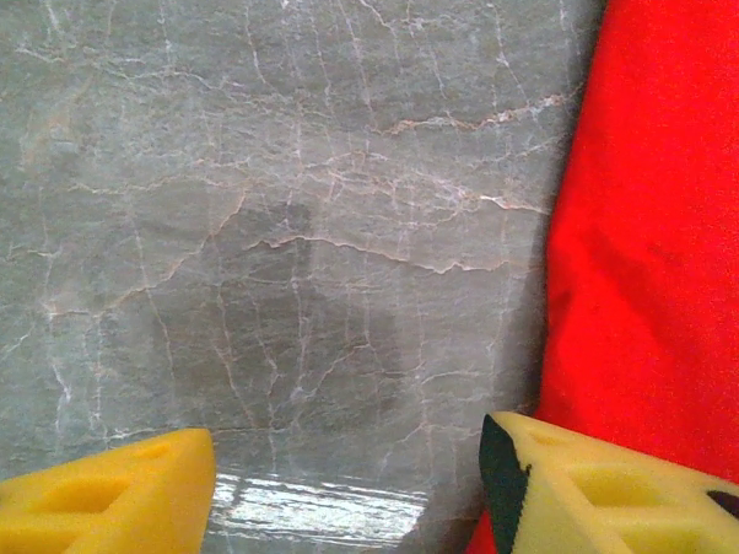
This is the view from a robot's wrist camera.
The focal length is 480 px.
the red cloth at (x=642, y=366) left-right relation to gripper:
Right
